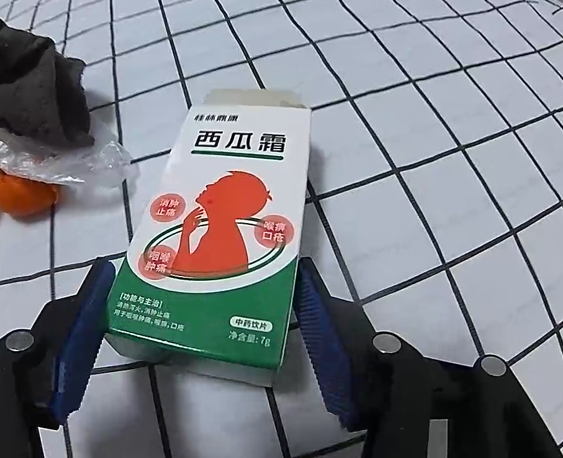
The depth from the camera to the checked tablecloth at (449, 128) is 172 millimeters.
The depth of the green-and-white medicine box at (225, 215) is 114 millimeters.
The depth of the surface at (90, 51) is 213 millimeters.
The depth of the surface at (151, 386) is 123 millimeters.
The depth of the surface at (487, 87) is 184 millimeters.
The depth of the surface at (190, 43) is 209 millimeters.
